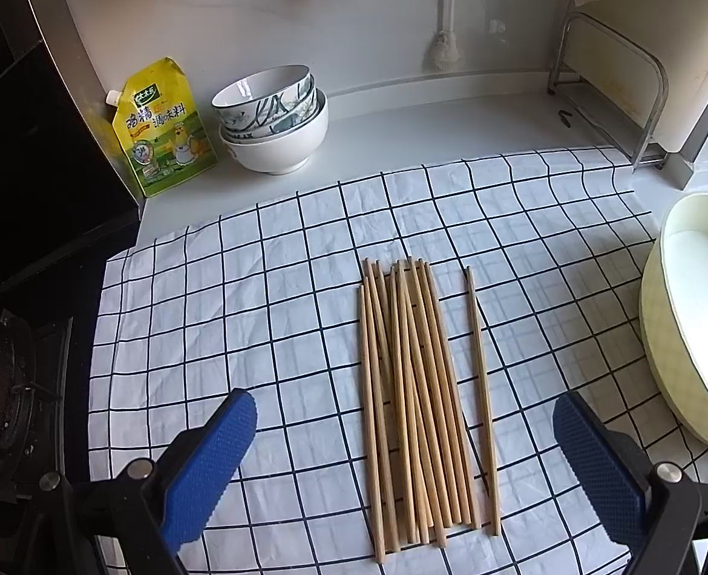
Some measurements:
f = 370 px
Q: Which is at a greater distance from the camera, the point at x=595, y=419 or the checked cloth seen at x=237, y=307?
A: The checked cloth seen at x=237, y=307.
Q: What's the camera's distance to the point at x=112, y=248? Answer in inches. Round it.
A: 17in.
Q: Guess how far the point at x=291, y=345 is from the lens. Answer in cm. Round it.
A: 32cm.
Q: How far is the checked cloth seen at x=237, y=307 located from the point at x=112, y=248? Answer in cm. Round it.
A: 25cm.
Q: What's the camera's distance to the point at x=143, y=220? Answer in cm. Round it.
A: 45cm.
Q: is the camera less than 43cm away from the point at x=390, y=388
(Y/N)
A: Y.
